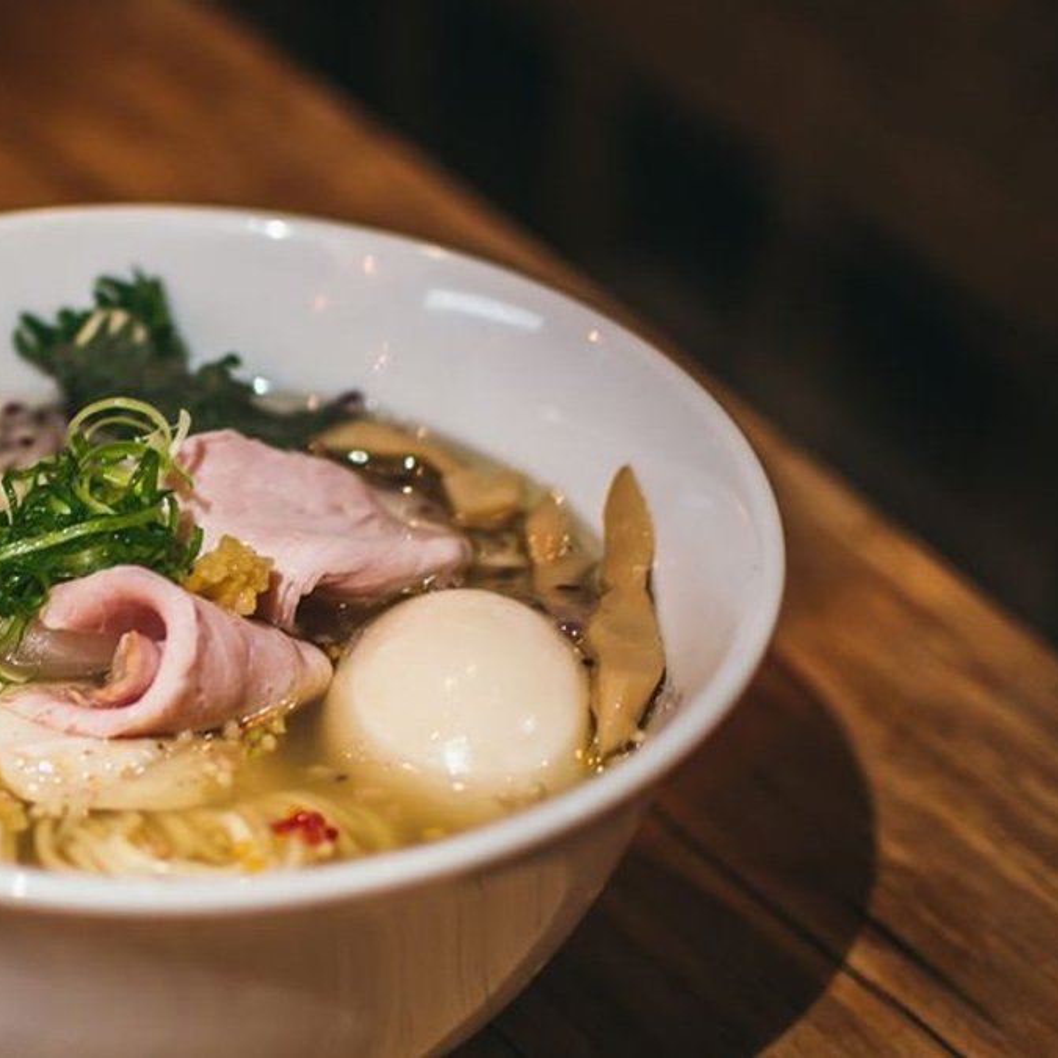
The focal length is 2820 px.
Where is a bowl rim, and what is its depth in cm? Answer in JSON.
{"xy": [141, 891], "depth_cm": 40.0}
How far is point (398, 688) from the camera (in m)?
0.496
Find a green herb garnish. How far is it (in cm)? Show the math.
Position in the image: (157, 364)
Edge pixels: (25, 315), (353, 417)
Size in pixels = sqrt((353 - 25)^2 + (417 - 315)^2) = 343 px
Actual size ≈ 7.0 cm
Depth = focal length * actual size / size in pixels = 2820 * 7.0 / 343 = 57.6 cm
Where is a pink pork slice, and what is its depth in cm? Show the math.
Position in the image: (168, 662)
Edge pixels: (44, 638), (329, 673)
Size in pixels = sqrt((329 - 44)^2 + (673 - 638)^2) = 287 px
Actual size ≈ 5.0 cm
Depth = focal length * actual size / size in pixels = 2820 * 5.0 / 287 = 49.1 cm
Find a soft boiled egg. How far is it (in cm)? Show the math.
Position in the image: (460, 702)
Edge pixels: (326, 701), (588, 704)
Size in pixels = sqrt((588 - 326)^2 + (704 - 701)^2) = 262 px
Actual size ≈ 4.6 cm
Depth = focal length * actual size / size in pixels = 2820 * 4.6 / 262 = 49.5 cm
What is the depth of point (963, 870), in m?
0.532
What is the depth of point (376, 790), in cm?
49.1
